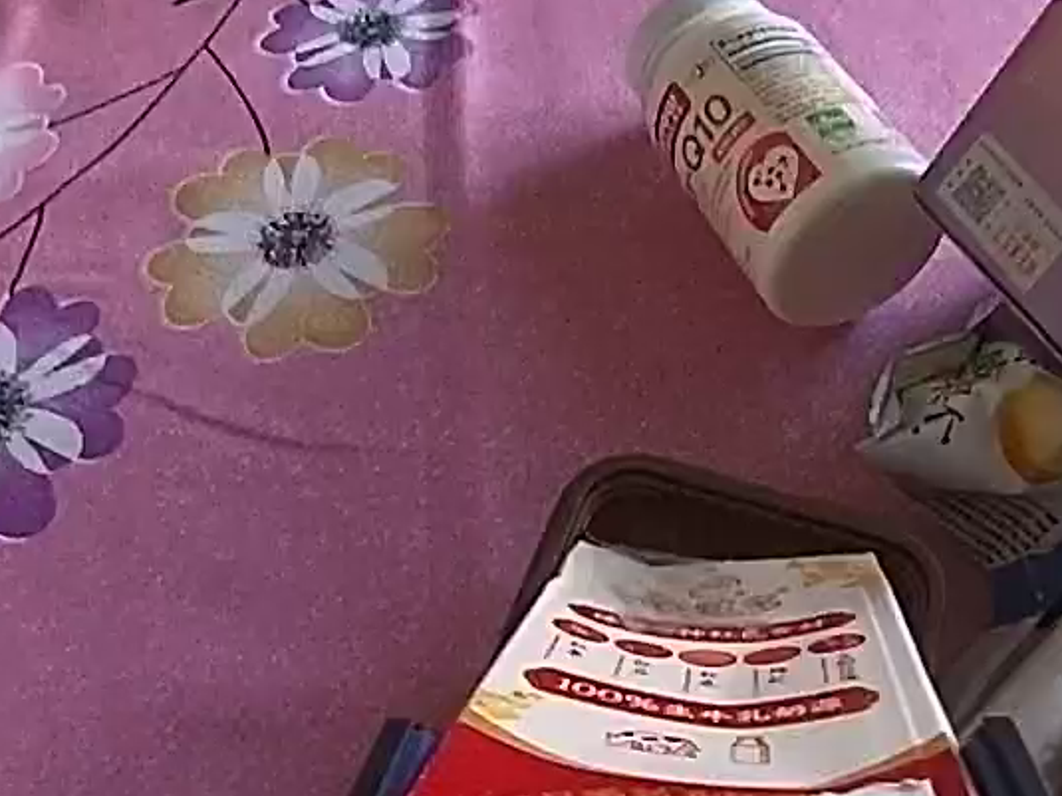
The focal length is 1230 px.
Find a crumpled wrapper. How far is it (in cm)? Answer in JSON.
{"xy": [973, 411], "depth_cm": 21.6}
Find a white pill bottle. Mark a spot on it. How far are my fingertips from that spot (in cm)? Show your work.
Where the fingertips would meet: pixel (691, 771), depth ≈ 13.1 cm
White pill bottle: pixel (775, 153), depth ≈ 24.8 cm
Ahead = object depth − fingertip depth = 24.8 − 13.1 = 11.7 cm
Right of the fingertips ≈ 1.7 cm
Down from the fingertips ≈ -9.7 cm
Straight-line distance = √(ahead² + right² + down²) = √(11.7² + 1.7² + (-9.7)²) = 15.3 cm
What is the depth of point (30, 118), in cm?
30.1
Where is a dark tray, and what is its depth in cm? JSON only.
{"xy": [725, 511], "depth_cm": 21.8}
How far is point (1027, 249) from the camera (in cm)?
22.8
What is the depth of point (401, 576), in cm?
23.1
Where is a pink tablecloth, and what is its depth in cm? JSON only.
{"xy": [70, 739], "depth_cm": 20.4}
